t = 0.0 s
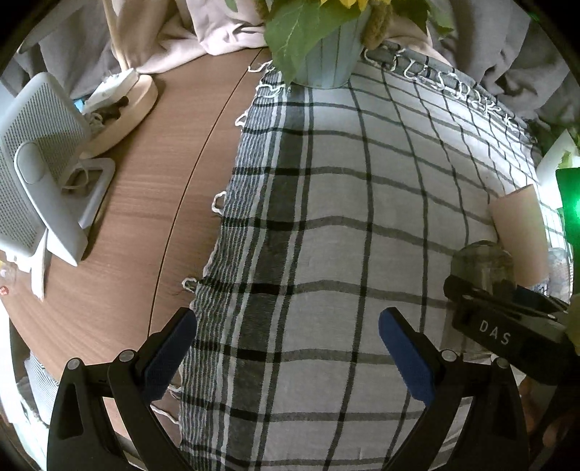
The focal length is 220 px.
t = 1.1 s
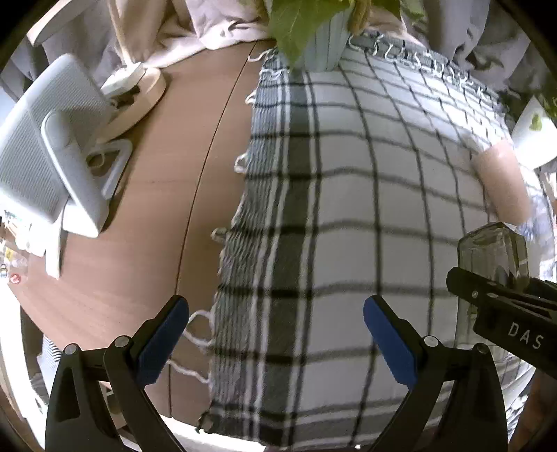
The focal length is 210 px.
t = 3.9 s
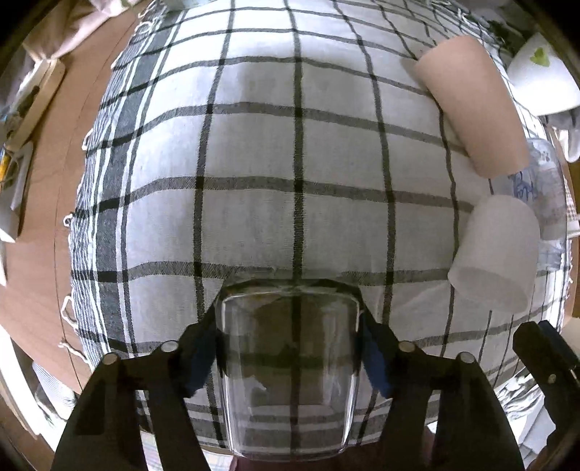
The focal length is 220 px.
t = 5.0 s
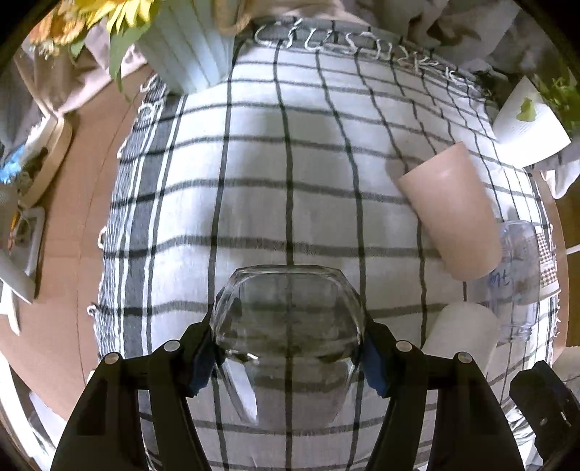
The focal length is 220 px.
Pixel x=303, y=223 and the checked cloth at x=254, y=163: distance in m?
0.07

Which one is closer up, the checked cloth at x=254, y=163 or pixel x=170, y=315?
pixel x=170, y=315

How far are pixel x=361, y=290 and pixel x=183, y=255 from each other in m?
0.14

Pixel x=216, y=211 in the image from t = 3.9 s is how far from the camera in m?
0.12

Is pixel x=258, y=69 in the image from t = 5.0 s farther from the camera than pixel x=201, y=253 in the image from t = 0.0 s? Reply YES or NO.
YES.

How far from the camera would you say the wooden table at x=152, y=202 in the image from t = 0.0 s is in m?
0.19

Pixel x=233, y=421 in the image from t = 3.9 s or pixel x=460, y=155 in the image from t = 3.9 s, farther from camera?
pixel x=460, y=155 in the image from t = 3.9 s

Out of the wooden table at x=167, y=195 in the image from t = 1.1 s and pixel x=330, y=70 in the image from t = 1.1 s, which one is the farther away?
pixel x=330, y=70 in the image from t = 1.1 s

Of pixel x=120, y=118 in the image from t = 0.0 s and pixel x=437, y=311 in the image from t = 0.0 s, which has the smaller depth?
pixel x=437, y=311 in the image from t = 0.0 s

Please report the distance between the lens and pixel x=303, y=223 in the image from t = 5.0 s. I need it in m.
0.18

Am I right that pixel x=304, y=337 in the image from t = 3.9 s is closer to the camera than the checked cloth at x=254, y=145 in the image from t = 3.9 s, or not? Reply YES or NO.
YES.

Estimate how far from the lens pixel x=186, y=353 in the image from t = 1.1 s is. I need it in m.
0.15

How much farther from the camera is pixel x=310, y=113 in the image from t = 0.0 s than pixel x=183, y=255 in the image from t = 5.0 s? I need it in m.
0.05

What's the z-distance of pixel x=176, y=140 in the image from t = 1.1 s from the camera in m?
0.22

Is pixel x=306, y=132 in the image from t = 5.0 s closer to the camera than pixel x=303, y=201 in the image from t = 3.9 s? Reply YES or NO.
NO.

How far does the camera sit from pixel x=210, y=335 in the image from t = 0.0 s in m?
0.15

